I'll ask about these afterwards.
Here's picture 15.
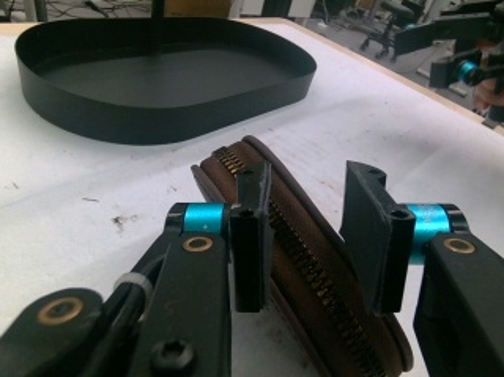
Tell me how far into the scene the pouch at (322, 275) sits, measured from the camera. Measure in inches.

4.3

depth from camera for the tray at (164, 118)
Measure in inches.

9.4

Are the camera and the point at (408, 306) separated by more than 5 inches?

yes

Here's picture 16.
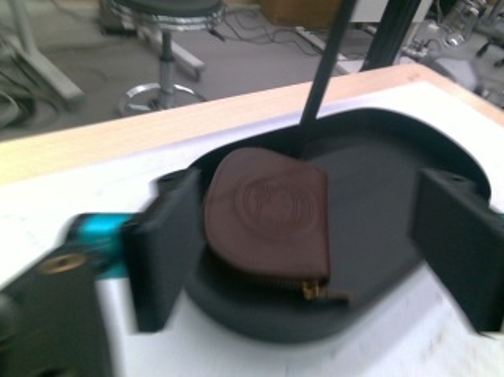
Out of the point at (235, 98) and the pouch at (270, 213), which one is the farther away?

point at (235, 98)

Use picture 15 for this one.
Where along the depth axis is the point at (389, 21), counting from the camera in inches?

137.2

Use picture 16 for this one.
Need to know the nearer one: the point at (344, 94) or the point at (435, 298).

point at (435, 298)

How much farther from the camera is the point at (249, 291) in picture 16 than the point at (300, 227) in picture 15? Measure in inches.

3.6

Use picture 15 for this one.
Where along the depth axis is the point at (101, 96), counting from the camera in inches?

11.0

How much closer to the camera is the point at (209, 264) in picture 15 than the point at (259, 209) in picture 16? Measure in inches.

6.2

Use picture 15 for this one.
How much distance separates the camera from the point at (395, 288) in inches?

3.3

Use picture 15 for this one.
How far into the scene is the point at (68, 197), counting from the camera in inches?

7.7

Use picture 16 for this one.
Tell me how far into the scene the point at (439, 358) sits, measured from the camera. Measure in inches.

7.9

